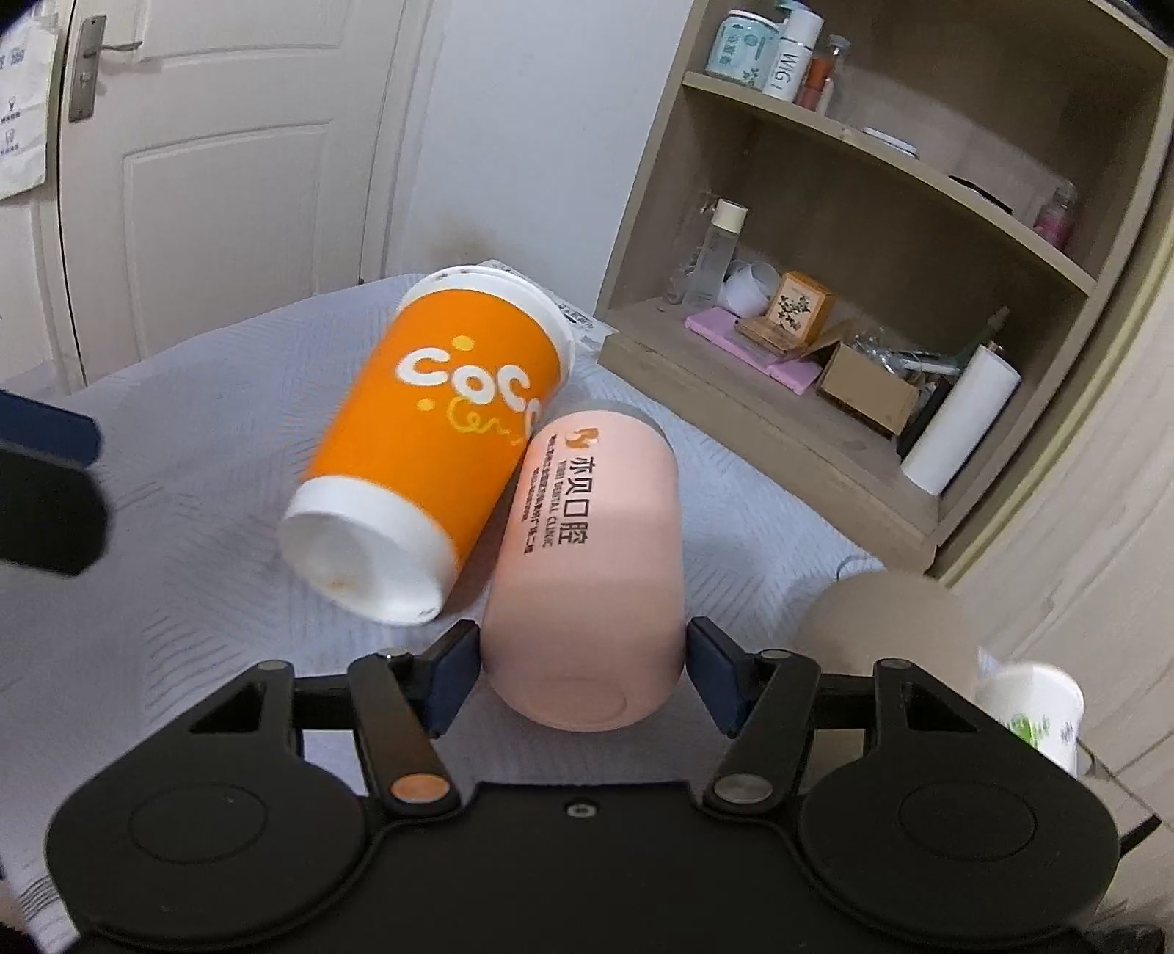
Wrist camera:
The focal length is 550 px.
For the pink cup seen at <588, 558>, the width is 4.9 centimeters.
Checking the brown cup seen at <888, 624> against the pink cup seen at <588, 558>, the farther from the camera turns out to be the brown cup.
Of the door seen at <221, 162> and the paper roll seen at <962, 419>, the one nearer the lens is the paper roll.
